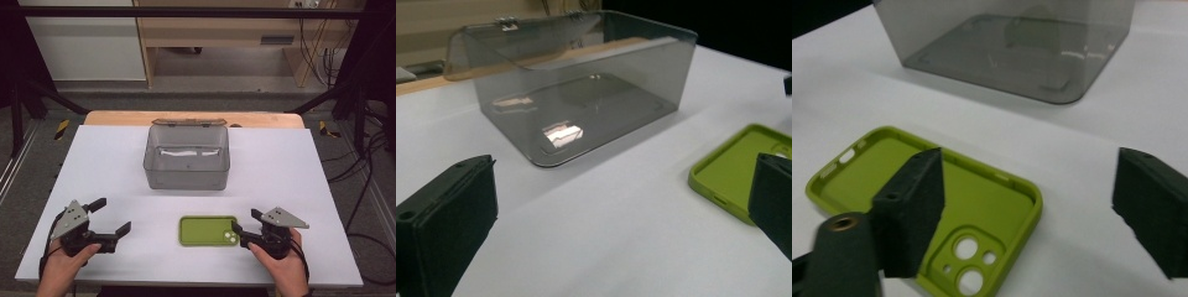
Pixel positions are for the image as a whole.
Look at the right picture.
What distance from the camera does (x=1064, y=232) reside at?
0.467ft

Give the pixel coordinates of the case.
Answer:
[885,173]

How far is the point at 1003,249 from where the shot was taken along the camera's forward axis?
141 mm

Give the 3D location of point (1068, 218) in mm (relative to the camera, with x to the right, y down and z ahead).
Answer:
(44, 39, 148)

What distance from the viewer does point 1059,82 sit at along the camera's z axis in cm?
20.2

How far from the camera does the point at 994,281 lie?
0.124m

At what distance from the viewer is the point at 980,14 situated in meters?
0.201

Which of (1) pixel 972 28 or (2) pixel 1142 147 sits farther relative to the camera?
(1) pixel 972 28

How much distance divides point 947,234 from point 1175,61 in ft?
0.806

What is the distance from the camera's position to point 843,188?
193mm

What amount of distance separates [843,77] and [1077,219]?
318mm

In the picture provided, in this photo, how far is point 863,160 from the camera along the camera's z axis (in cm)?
21.2

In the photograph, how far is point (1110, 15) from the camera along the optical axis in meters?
0.211

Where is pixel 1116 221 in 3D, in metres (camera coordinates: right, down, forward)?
(0.068, 0.040, 0.140)

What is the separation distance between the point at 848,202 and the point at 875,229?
13.5 centimetres

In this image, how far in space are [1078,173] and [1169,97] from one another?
0.353 ft

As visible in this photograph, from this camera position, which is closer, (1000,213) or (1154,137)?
(1000,213)
